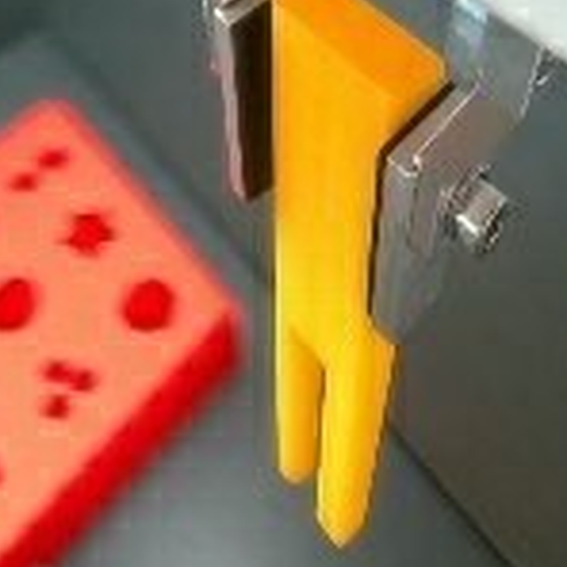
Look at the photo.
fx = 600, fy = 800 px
[request] Range to the spot at (x=44, y=427)?
A) 369 millimetres
B) 728 millimetres
[reply] A) 369 millimetres
[request] How far does the camera sit from the spot at (x=557, y=90)?
A) 640 millimetres
B) 96 millimetres
C) 340 millimetres
D) 181 millimetres
[reply] C) 340 millimetres
[request] How far from the camera would you say the spot at (x=381, y=155) is?
A) 114 millimetres
B) 183 millimetres
C) 293 millimetres
[reply] A) 114 millimetres
[request] Is the spot at (x=178, y=453) more than 200 millimetres from where the picture was taken?
A) No
B) Yes
[reply] B) Yes
[request] What depth does the camera see the spot at (x=453, y=365) at?
A) 378 millimetres
B) 233 millimetres
[reply] A) 378 millimetres
